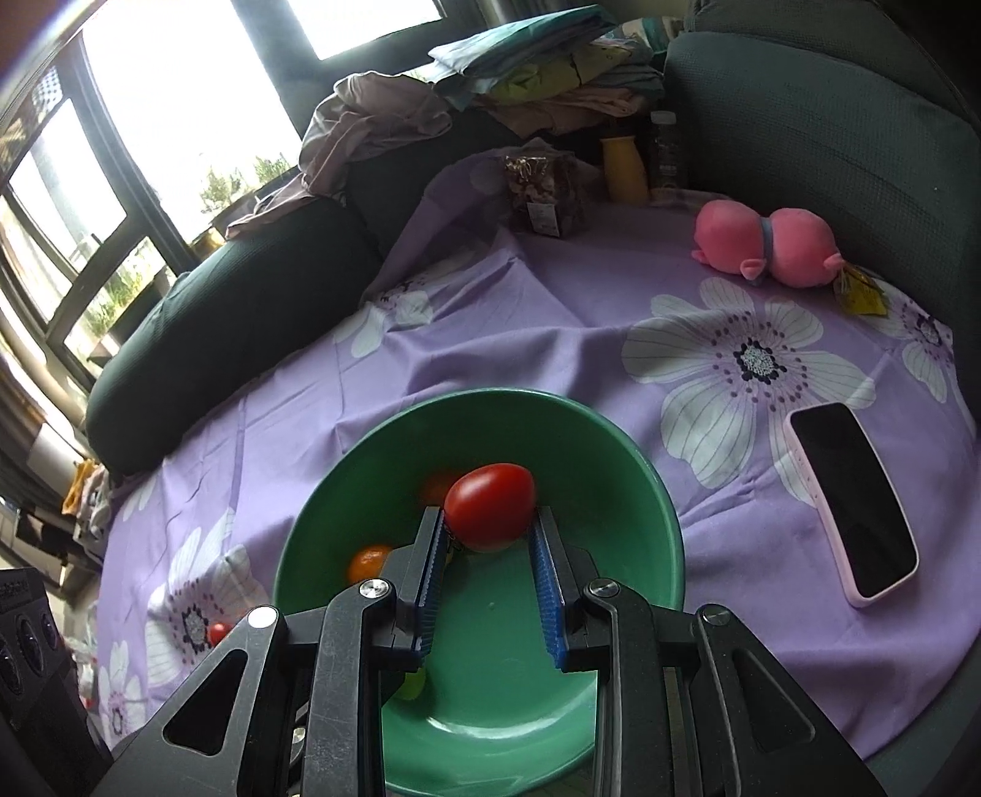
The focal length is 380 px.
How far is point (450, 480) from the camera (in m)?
0.23
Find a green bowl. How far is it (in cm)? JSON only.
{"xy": [498, 723], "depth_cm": 15.3}
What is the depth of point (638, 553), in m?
0.16
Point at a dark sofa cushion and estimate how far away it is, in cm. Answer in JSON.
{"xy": [277, 286], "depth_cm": 48.7}
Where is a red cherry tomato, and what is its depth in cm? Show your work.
Pixel: (488, 507)
Edge pixels: (445, 517), (535, 499)
Size in pixels = √((535 - 445)² + (517 - 499)²) = 92 px
Physical size ≈ 2.8 cm
Depth = focal length · physical size / size in pixels = 380 · 2.8 / 92 = 11.6 cm
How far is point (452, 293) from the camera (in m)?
0.41
